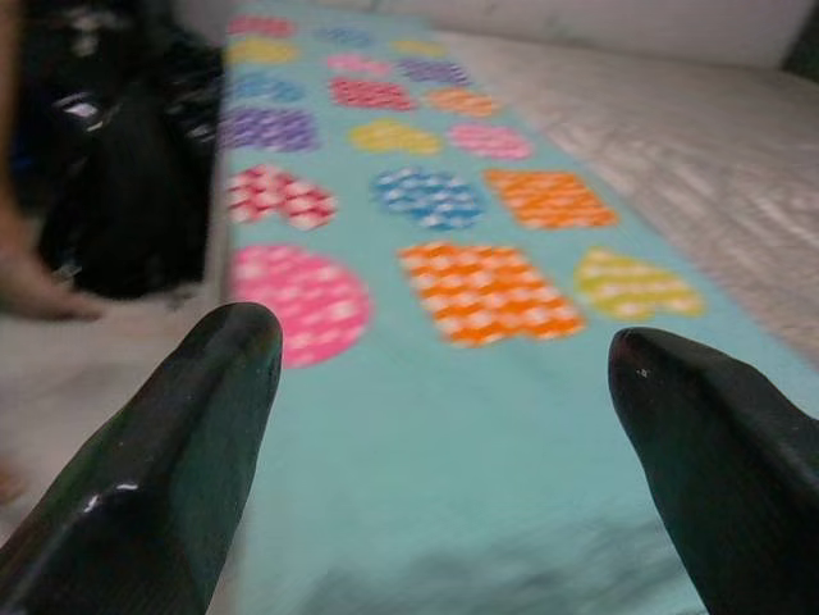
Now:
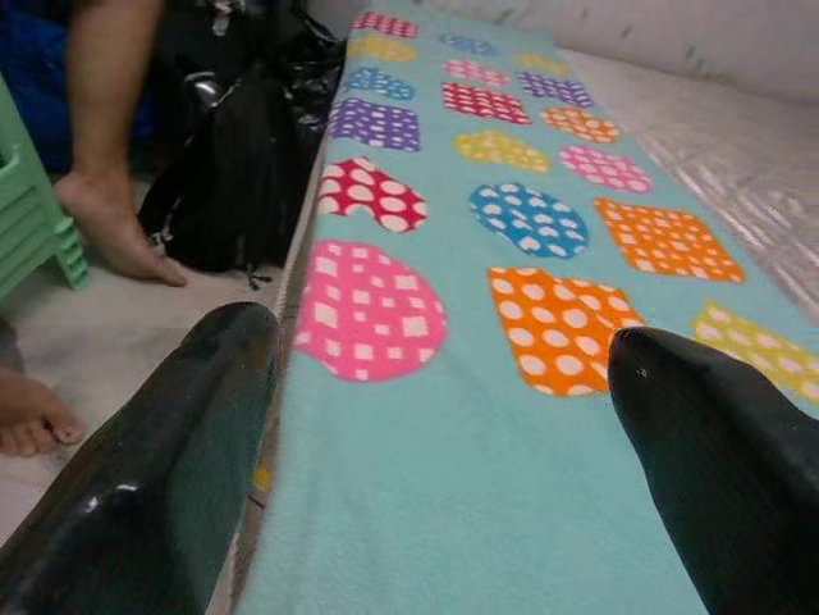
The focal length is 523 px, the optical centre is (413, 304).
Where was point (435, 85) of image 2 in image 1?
[320, 82]
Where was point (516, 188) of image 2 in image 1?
[411, 172]
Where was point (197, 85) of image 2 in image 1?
[67, 110]
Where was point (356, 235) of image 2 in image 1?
[271, 238]
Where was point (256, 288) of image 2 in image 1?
[177, 308]
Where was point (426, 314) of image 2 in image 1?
[350, 298]
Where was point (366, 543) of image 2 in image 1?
[334, 495]
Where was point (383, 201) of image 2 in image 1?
[291, 203]
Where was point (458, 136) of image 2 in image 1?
[350, 130]
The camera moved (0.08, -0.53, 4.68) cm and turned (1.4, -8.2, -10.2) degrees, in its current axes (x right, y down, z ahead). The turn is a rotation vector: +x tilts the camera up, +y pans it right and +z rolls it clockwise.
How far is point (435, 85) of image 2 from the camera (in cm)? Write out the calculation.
Same point in image 1: (320, 82)
Lens distortion: small
With the camera's turn undone = (320, 82) rotated by (-1.4, 8.2, 10.2) degrees = (435, 93)
Parallax in y = 93 − 85 = 8 px, too small to triangulate
Estimated depth ≈ 82.4 cm
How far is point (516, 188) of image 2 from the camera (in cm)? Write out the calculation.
Same point in image 1: (411, 172)
Lens distortion: small
With the camera's turn undone = (411, 172) rotated by (-1.4, 8.2, 10.2) degrees = (508, 192)
Parallax in x = 508 − 516 = -8 px, too small to triangulate
Estimated depth ≈ 59.0 cm
